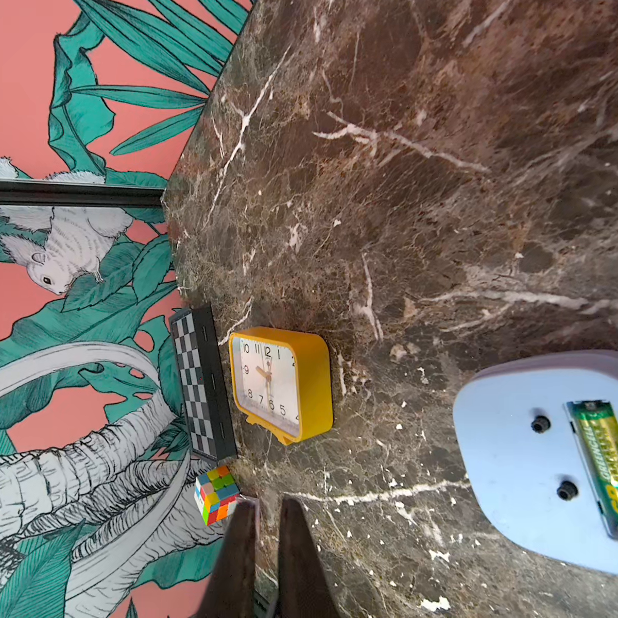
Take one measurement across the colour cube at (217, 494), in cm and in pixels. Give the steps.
Actual size ~ 7.1 cm
Opposite edges: (196, 503), (237, 487)
Size in pixels = sqrt((237 - 196)**2 + (503 - 487)**2) = 44 px
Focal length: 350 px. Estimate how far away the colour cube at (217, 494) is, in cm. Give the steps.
Depth = focal length * actual size / size in pixels = 350 * 7.1 / 44 = 56.5 cm
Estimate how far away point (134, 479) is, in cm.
64.5
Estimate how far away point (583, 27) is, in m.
0.168
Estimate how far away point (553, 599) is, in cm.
21.0
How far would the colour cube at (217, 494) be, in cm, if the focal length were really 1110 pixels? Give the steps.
Depth = focal length * actual size / size in pixels = 1110 * 7.1 / 44 = 179.1 cm
